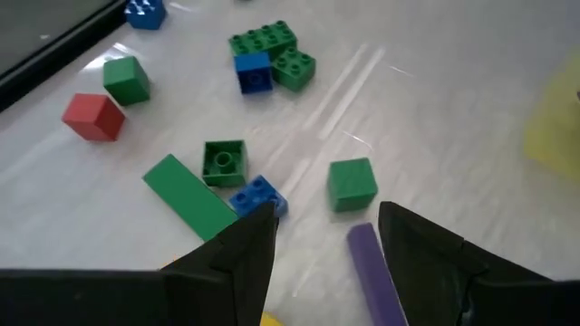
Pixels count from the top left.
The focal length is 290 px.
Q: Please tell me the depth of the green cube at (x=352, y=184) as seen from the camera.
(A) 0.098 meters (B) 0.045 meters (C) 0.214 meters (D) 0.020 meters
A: (C)
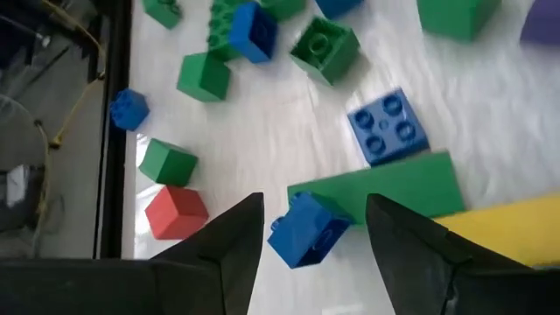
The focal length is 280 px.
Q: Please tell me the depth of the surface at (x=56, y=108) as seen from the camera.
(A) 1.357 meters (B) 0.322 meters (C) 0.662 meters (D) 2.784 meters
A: (D)
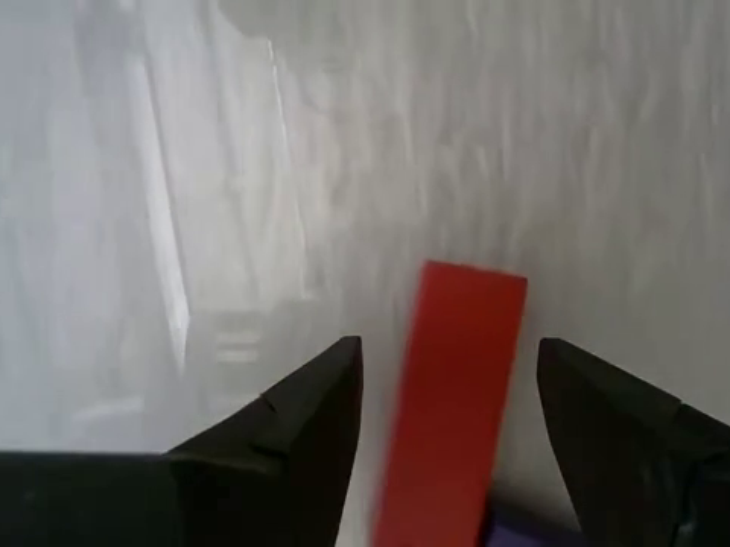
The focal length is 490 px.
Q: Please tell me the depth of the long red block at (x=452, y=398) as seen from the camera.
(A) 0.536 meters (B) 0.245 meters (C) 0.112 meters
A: (C)
